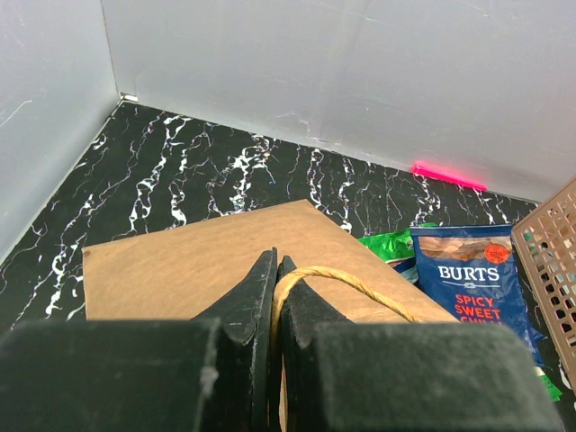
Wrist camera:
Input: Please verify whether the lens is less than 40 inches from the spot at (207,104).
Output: yes
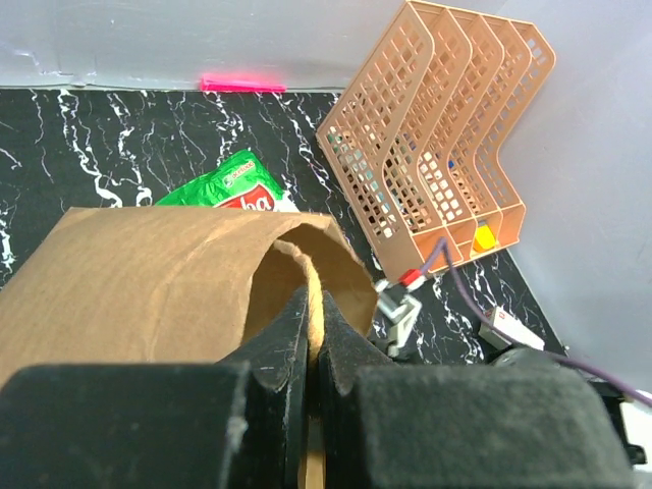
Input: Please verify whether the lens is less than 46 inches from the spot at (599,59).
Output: yes
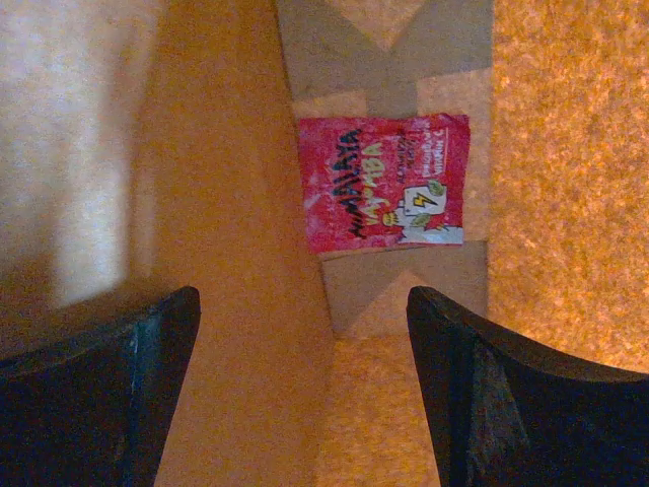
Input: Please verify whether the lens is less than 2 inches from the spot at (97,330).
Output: no
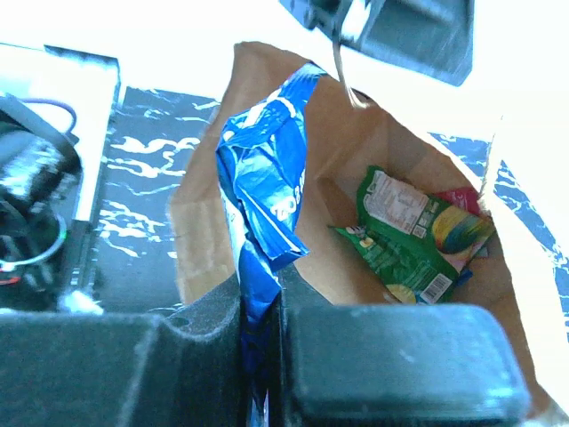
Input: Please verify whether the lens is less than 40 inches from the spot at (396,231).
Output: yes
